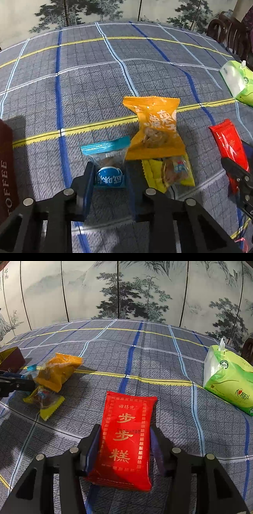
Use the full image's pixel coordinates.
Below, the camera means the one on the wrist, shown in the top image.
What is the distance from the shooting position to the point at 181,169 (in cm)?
12.1

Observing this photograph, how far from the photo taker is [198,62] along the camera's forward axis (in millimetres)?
268

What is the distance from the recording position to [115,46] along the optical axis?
242 millimetres

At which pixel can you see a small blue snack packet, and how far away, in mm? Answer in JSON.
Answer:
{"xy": [104, 146], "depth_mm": 117}

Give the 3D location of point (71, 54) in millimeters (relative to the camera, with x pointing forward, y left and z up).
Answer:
(215, 99, 137)

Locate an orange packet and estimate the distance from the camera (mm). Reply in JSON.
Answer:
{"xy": [154, 132], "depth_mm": 129}

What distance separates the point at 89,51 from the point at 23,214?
0.261m

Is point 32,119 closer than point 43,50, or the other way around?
point 32,119

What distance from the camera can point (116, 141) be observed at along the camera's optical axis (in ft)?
0.391

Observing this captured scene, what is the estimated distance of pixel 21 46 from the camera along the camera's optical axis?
23.4cm

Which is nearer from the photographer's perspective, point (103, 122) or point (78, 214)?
point (78, 214)

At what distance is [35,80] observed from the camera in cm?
17.7

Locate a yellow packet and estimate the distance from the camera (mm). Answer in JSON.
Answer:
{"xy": [172, 173], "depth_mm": 118}

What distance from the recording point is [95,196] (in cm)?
11.6

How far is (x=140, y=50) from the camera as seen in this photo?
245 mm

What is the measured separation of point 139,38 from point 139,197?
32.9 centimetres

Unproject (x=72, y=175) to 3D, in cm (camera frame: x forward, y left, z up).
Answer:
(12.2, 5.3, -5.0)

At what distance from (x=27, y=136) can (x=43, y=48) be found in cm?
21.8

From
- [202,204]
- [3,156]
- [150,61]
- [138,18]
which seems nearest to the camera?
[3,156]

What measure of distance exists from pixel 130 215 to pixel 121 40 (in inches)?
12.38
